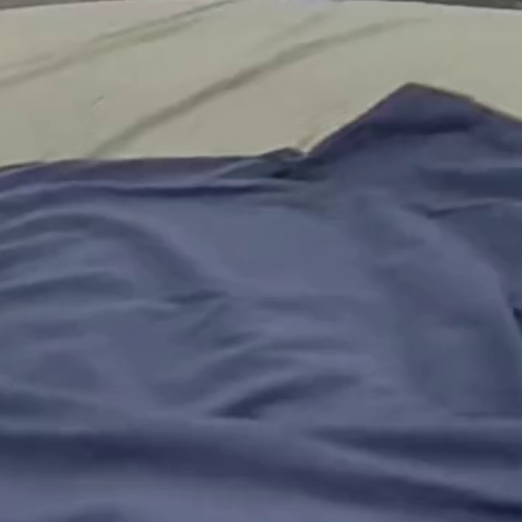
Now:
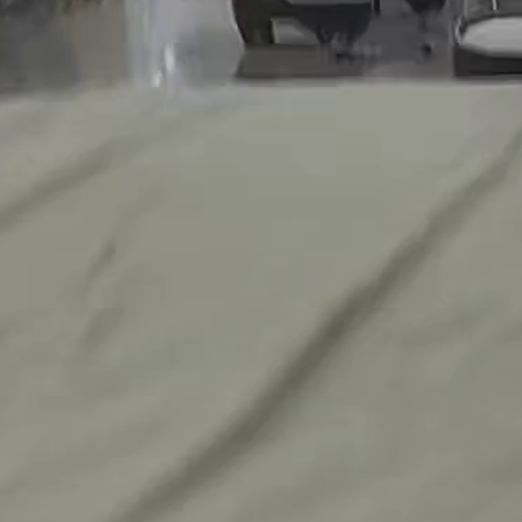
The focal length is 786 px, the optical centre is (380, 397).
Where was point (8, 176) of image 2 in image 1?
[168, 76]
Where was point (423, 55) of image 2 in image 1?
out of view
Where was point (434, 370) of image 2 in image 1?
out of view
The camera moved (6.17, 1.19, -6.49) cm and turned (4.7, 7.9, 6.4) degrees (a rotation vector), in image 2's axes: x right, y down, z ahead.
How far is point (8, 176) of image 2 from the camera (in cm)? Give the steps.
Same point in image 1: (168, 76)
Lens distortion: too large to triangulate
Estimated depth ≈ 74.6 cm
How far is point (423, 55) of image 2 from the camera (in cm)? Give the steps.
Same point in image 1: out of view, so can't triangulate
Estimated depth ≈ 367.4 cm
